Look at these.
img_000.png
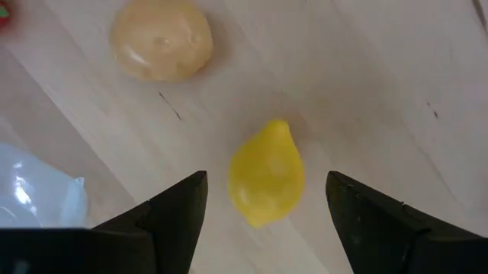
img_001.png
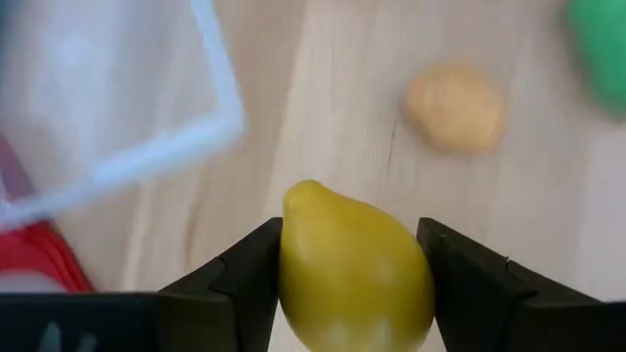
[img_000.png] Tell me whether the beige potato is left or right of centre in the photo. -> Left
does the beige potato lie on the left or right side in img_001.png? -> Right
